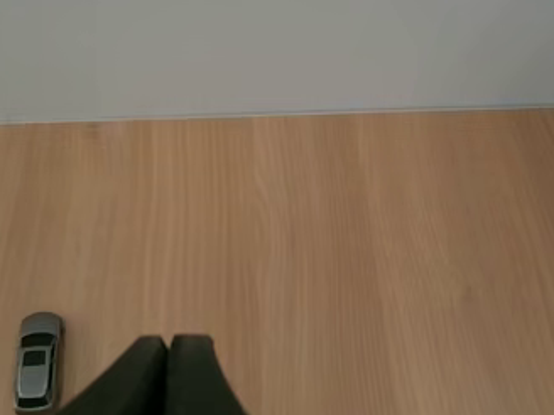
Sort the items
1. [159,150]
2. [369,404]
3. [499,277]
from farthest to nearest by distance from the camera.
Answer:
1. [159,150]
2. [499,277]
3. [369,404]

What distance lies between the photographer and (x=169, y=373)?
103 mm

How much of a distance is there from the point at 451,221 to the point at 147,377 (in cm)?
41.4

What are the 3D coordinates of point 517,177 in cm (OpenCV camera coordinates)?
(18.3, -2.3, 50.7)

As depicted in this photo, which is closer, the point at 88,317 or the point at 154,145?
the point at 88,317

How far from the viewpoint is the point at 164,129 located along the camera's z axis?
0.528 metres

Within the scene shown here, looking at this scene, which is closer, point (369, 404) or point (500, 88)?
point (369, 404)

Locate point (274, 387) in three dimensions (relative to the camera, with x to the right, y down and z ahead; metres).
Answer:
(-0.002, 0.113, 0.417)

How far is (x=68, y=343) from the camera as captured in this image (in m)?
0.428

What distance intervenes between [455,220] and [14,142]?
349 millimetres

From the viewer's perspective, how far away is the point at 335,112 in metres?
0.540

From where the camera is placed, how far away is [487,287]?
1.497 ft

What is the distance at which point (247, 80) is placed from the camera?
0.503 metres

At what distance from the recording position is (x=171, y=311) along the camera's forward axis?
1.453ft

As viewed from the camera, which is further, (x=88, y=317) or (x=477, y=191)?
(x=477, y=191)

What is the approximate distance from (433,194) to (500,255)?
0.214 feet

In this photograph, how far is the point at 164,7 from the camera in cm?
43.6

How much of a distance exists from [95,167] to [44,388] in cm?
18.2

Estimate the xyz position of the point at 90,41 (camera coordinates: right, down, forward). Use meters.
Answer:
(-0.134, -0.120, 0.459)

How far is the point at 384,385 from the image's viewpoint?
418 mm

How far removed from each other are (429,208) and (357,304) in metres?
0.097

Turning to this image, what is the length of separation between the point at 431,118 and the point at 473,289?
0.499ft

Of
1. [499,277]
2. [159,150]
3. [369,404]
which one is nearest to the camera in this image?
[369,404]
